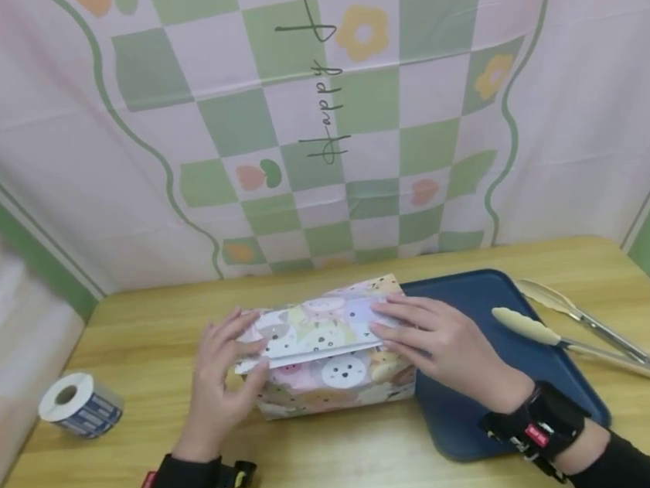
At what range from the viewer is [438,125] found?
19.91 inches

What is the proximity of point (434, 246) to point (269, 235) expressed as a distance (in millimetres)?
316

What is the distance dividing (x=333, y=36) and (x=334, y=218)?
300mm

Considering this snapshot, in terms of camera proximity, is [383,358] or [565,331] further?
[565,331]

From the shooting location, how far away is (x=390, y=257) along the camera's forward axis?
0.73m

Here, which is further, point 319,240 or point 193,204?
point 319,240

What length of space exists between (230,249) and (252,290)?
0.375 feet

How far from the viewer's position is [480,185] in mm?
613

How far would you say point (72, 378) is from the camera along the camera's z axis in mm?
506

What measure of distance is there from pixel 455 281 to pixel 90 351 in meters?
0.65

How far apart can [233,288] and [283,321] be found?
1.175 ft

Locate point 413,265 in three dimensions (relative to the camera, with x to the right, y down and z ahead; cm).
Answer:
(17.2, 4.6, 71.3)

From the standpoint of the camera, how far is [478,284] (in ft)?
2.09

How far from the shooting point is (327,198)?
601 mm

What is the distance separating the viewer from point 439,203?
62.8 cm

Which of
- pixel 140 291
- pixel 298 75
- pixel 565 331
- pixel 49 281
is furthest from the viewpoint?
pixel 140 291

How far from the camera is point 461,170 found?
0.58 metres

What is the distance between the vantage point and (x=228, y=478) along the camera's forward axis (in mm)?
372

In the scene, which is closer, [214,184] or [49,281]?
[214,184]

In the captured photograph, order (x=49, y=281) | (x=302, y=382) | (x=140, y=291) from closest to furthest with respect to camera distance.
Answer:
(x=302, y=382)
(x=49, y=281)
(x=140, y=291)

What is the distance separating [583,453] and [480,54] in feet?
1.56

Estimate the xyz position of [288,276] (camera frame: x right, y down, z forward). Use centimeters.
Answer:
(-7.4, 7.3, 74.9)

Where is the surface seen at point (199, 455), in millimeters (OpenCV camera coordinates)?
(-124, 232, 359)
